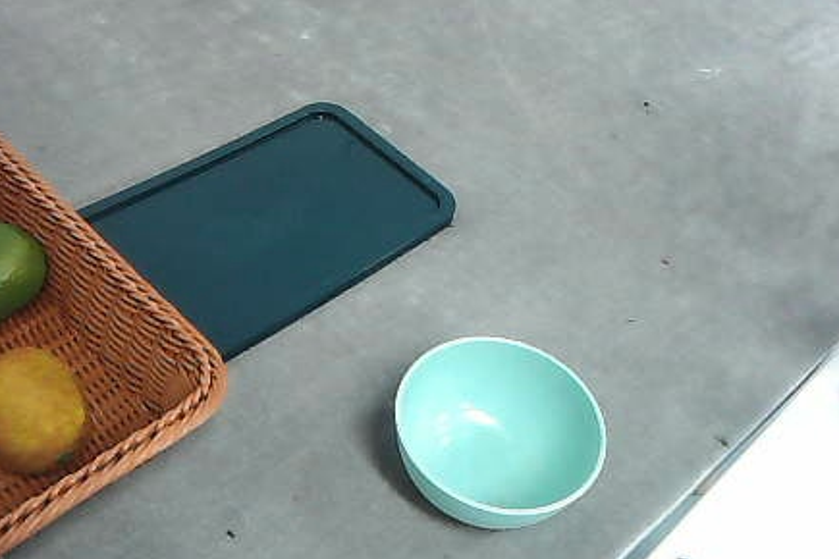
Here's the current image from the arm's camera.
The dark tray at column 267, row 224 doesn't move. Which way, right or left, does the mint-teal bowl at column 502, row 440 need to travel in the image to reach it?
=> left
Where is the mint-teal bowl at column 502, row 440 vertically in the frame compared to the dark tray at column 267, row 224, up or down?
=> down
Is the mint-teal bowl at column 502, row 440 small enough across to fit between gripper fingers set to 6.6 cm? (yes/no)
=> no
